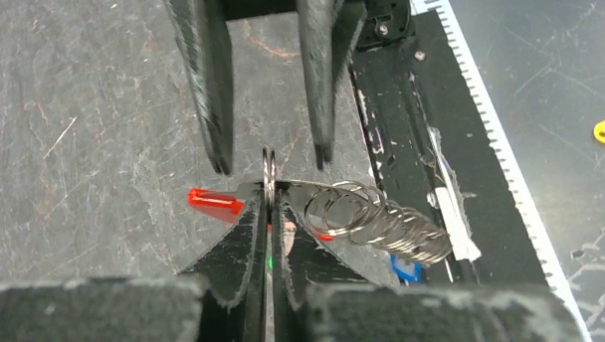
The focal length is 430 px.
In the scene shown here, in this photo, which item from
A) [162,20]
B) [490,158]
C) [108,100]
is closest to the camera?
[490,158]

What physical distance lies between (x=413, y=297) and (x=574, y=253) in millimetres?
413

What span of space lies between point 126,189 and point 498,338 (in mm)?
517

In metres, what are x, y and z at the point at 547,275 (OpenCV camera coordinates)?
(0.205, 0.087, 0.377)

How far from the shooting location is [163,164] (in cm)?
50.2

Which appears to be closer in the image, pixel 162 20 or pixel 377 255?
pixel 377 255

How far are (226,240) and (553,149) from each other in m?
0.40

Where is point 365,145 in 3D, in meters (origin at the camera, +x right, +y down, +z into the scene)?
(0.066, -0.028, 0.461)

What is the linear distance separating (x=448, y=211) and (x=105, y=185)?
386mm

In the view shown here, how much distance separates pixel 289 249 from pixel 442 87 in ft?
1.35

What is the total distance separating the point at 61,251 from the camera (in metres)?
0.48

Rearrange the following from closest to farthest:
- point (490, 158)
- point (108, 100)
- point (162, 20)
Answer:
point (490, 158), point (108, 100), point (162, 20)

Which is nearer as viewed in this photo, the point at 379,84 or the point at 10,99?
the point at 379,84

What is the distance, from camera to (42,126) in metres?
0.57

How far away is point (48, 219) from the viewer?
50.5 centimetres

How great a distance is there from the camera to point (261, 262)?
0.299ft

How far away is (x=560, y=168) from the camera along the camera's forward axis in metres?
0.41

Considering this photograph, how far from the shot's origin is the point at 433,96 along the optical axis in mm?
462

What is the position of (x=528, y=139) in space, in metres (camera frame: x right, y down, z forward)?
(0.216, -0.031, 0.424)

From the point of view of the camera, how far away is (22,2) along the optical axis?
2.293 ft

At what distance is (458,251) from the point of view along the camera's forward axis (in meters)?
0.40

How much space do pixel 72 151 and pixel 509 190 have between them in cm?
50.9

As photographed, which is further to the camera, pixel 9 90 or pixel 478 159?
pixel 9 90
